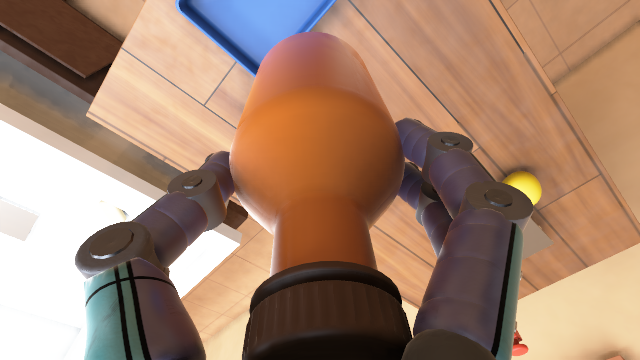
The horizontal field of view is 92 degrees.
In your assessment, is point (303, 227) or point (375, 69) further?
point (375, 69)

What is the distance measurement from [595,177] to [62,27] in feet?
4.528

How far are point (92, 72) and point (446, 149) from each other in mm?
1093

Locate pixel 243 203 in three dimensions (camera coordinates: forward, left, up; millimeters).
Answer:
(88, 22, -7)

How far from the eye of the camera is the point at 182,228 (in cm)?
7.0

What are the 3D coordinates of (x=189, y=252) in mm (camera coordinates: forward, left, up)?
(1059, 448, -249)

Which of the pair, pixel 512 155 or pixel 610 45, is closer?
pixel 512 155

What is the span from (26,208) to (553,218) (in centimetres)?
185.8

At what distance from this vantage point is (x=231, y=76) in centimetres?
43.2

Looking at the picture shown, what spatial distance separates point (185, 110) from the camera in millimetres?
459

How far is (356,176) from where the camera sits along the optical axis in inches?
2.79

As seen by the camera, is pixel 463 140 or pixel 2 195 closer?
pixel 463 140

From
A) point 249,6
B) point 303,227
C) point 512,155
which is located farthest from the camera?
point 512,155

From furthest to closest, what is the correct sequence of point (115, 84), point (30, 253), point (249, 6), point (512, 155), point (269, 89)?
point (30, 253) > point (512, 155) > point (115, 84) > point (249, 6) > point (269, 89)

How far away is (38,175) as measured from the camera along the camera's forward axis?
4.025 feet

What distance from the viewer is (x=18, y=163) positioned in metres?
1.191

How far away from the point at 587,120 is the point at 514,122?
866mm

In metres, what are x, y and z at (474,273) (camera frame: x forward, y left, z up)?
(0.044, -0.022, -0.013)

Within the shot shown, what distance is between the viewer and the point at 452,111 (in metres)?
0.477

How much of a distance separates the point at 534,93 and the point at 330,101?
517 mm

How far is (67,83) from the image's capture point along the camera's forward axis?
82.1 cm

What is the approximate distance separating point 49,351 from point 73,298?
346 mm

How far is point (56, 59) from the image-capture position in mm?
822
